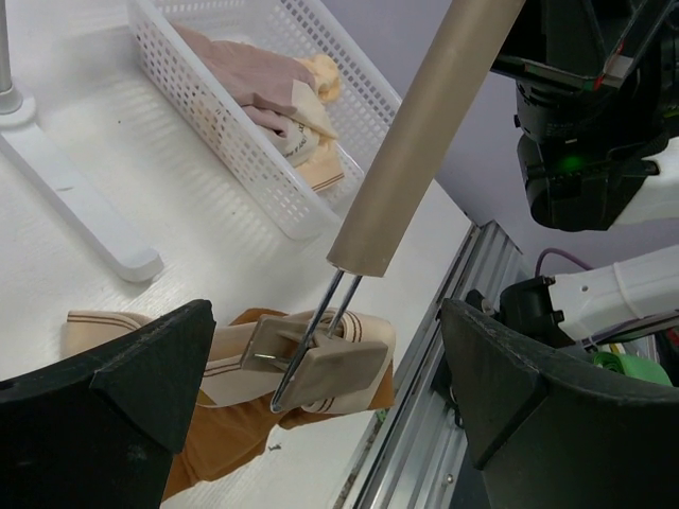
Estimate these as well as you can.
Which of the spot at pixel (294, 453) and the spot at pixel (413, 173) is at the front, depth-wise?
the spot at pixel (413, 173)
Give the 3D distance separating the spot at pixel (13, 205) and the spot at pixel (51, 357). Report lengths in inches.
about 5.0 in
In the actual world, the spot at pixel (208, 376) is how far from the spot at pixel (532, 313) in inches?
about 15.4 in
I'm wondering how far the spot at pixel (179, 200) is from the spot at pixel (413, 173). Report lengths in inches.
about 13.6 in
Please compare the spot at pixel (532, 313) and the spot at pixel (51, 357) and say which is nearer to the camera.
the spot at pixel (51, 357)
I'd like the distance from the camera to the spot at pixel (13, 205). Report lengths in inches.
about 12.8 in
Which one is closer up, the spot at pixel (208, 376) or the spot at pixel (179, 200)?
the spot at pixel (208, 376)
